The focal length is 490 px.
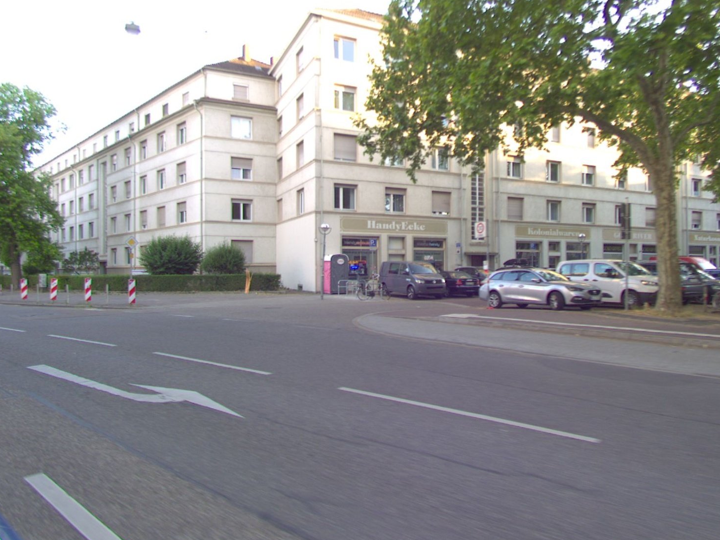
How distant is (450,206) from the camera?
33667 mm

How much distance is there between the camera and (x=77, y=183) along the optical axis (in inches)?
2236

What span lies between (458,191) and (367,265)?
852 centimetres

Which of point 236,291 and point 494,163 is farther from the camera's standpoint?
point 494,163

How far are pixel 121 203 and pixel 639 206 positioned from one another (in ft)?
154

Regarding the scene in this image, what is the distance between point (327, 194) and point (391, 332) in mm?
19031

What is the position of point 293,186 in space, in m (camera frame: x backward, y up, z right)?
(-33.32, 5.51, -4.49)

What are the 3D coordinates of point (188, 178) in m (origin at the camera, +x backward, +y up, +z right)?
(-37.25, 6.73, -12.90)

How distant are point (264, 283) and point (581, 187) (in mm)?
26217

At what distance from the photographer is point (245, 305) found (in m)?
22.7

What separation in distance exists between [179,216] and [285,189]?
32.0ft

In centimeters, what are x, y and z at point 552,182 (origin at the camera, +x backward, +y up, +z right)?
(-3771, 657, 1492)

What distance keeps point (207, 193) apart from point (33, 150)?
64.6ft

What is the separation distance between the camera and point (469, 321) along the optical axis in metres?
13.4

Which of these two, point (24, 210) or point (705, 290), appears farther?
point (24, 210)

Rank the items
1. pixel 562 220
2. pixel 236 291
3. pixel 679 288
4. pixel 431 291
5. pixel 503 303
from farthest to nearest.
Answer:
pixel 562 220
pixel 236 291
pixel 431 291
pixel 503 303
pixel 679 288

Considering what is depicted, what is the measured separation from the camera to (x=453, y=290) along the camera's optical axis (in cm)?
2609

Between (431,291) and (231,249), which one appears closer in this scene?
(431,291)

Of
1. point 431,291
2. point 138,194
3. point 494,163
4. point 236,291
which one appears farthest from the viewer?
point 138,194

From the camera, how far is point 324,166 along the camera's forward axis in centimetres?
2973

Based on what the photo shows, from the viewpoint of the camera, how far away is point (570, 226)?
125 feet

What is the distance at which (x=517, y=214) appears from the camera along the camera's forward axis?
119 feet

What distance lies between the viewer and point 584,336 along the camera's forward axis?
1131cm
